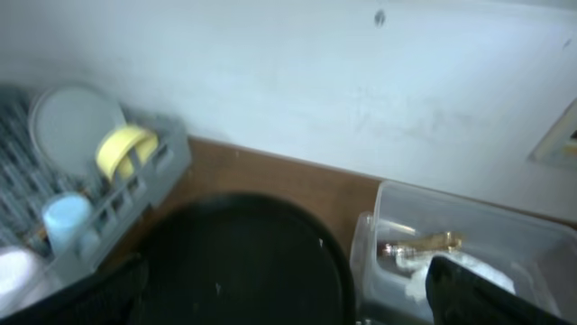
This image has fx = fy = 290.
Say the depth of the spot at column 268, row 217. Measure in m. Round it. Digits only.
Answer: 0.56
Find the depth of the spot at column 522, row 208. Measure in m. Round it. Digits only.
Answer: 0.64
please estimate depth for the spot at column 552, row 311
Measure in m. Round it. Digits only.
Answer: 0.46
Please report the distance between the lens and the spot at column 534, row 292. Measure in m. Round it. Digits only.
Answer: 0.48
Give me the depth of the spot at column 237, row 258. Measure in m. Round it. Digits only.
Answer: 0.49
